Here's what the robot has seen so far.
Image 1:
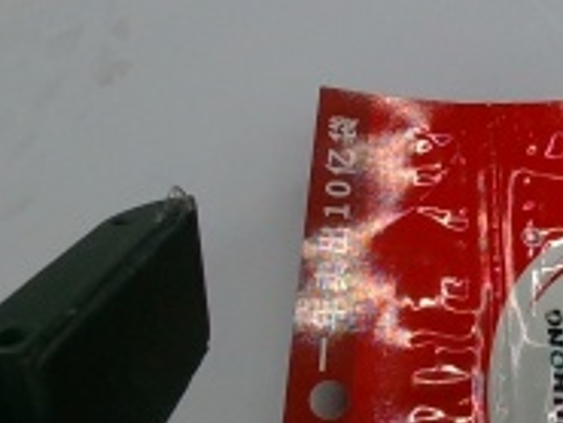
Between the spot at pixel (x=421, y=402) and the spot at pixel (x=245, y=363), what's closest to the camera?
The spot at pixel (x=421, y=402), by the look of it.
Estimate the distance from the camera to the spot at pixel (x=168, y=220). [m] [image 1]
Around 0.091 metres.
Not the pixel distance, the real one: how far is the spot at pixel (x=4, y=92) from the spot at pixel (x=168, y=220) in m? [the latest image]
Close to 0.184 metres.
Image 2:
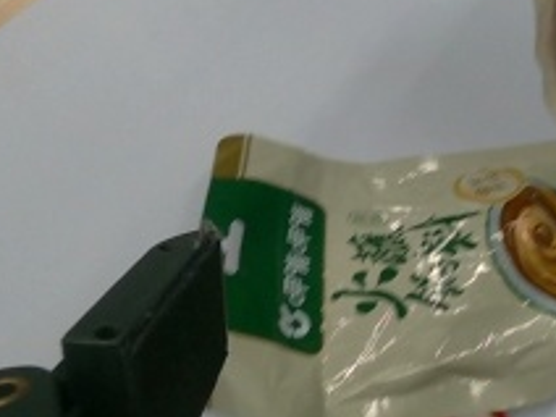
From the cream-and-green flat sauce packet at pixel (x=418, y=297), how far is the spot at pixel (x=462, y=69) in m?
0.137 metres or so.
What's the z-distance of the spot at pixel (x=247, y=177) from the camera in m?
Depth: 0.240 metres.
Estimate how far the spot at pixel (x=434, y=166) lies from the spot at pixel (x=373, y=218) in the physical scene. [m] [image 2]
Estimated: 0.040 metres.
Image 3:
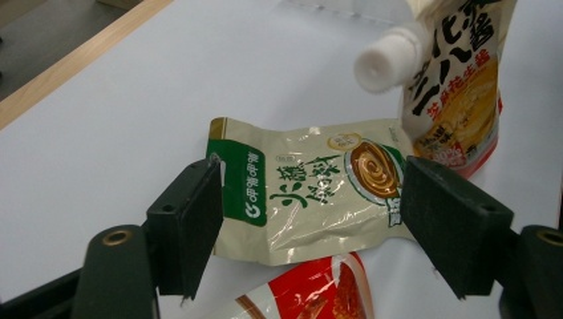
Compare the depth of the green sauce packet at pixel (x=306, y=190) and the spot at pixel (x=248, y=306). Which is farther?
That's the green sauce packet at pixel (x=306, y=190).
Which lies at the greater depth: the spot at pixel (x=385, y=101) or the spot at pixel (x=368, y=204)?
That would be the spot at pixel (x=385, y=101).
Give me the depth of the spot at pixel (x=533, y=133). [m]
Around 0.243 metres.
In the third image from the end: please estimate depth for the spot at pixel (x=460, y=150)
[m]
Approximately 0.164 metres.
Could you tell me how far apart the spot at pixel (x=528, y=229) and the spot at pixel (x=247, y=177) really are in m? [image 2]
approx 0.114 metres
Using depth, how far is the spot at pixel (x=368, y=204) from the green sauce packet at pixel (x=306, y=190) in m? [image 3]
I get 0.048 metres.
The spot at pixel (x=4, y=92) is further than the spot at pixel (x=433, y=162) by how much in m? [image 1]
0.087 metres, approximately.
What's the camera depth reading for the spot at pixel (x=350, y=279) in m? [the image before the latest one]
Its depth is about 0.216 metres.
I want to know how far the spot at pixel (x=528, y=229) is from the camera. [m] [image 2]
0.200 metres from the camera.
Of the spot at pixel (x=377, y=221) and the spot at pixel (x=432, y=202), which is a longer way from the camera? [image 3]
The spot at pixel (x=377, y=221) lies farther out.
